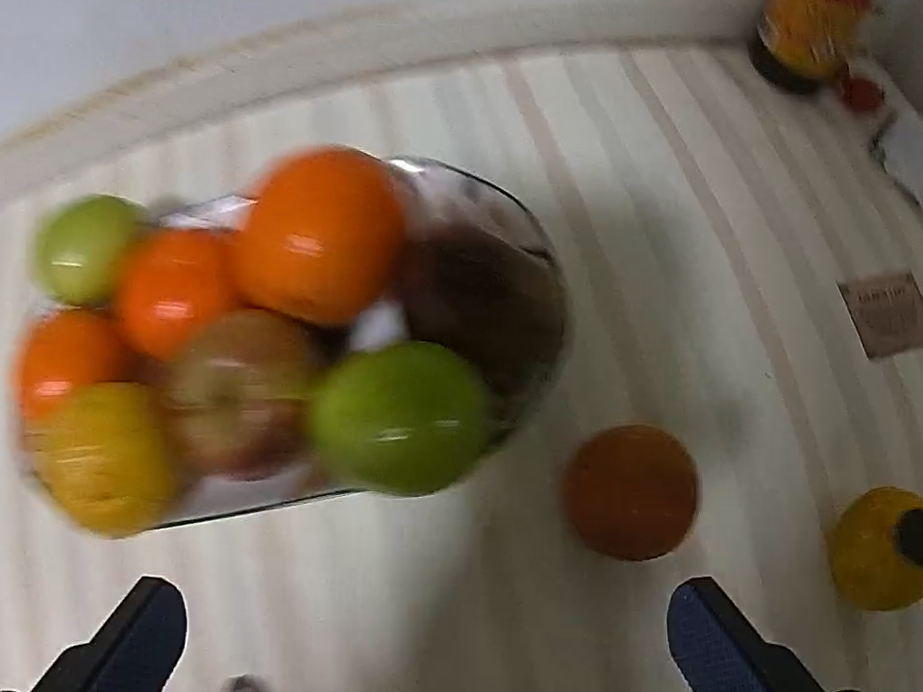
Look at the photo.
Moving the green fruit at pixel column 400, row 417 over to the reddish apple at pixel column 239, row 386 requires a horizontal shift in the frame to the left.
In this picture, the green fruit at pixel column 400, row 417 is positioned, with respect to the yellow fruit at pixel column 870, row 573, to the left.
Sliding the green fruit at pixel column 400, row 417 over to the yellow fruit at pixel column 870, row 573 would move it in the image in this vertical direction: down.
